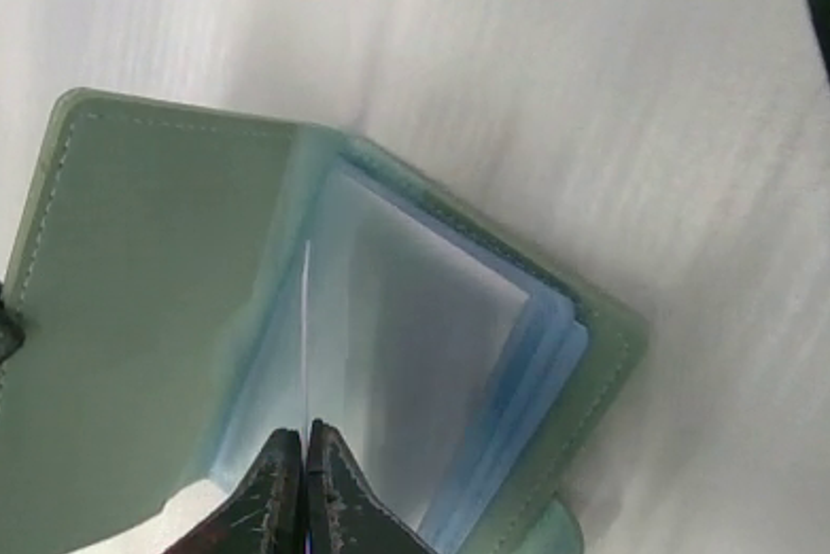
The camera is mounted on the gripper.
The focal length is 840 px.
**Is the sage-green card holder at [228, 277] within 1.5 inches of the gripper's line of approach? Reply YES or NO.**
YES

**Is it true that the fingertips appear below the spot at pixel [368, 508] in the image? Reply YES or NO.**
NO

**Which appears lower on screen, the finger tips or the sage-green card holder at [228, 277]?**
the finger tips

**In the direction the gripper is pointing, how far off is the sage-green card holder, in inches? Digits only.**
1.8

